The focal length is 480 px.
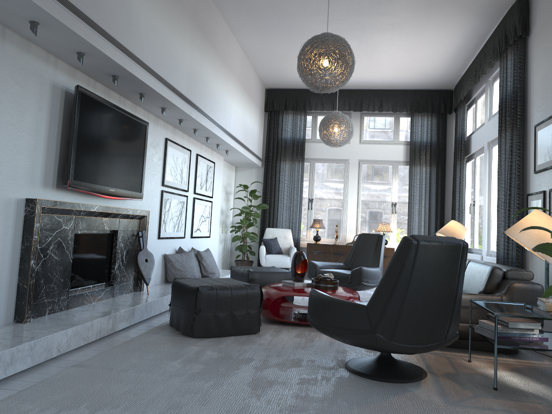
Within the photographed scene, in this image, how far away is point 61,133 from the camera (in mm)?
3324

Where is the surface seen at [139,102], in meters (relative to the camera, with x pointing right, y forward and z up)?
(-1.23, 4.33, 0.78)

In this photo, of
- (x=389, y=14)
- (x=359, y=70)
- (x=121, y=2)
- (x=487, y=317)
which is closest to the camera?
(x=487, y=317)

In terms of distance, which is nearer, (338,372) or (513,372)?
(338,372)

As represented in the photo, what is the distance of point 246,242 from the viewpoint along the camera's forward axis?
7980mm

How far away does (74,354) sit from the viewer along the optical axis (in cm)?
284

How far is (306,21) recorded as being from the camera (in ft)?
18.8

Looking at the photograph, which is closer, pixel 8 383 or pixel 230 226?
pixel 8 383

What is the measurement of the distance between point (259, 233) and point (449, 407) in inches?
243

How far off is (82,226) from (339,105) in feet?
18.3

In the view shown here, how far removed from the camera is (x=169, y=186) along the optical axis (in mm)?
5258

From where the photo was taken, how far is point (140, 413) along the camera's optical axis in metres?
2.01

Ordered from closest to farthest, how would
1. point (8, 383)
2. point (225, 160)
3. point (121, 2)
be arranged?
point (8, 383) < point (121, 2) < point (225, 160)

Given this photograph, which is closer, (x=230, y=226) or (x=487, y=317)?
(x=487, y=317)

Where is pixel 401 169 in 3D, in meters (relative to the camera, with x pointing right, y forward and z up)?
(2.15, 8.18, 0.31)

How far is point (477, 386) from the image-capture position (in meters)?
2.63

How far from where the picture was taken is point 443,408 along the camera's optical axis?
7.41 feet

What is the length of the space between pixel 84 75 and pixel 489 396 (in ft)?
11.1

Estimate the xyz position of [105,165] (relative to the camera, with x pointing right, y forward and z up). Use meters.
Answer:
(-1.32, 3.71, 0.18)

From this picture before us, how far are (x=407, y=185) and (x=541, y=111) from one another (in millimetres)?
3741

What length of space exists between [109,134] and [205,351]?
1824mm

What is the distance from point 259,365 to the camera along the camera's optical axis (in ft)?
9.19

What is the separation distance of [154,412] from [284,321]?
2060mm
